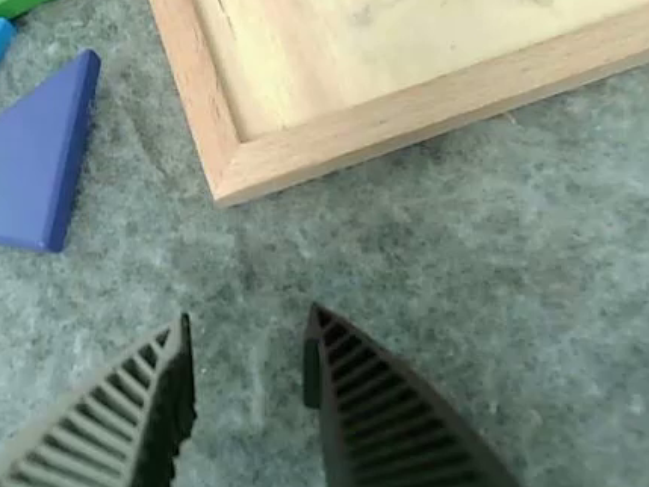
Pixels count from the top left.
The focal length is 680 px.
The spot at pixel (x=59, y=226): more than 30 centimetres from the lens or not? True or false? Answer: false
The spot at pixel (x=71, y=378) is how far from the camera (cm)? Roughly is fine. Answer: Looks like 14 centimetres.
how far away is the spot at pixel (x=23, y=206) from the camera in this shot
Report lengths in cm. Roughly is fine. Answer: It's 14 centimetres away.
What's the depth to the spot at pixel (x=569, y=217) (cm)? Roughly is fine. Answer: The depth is 14 centimetres.
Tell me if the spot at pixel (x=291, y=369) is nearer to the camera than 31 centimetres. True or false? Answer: true
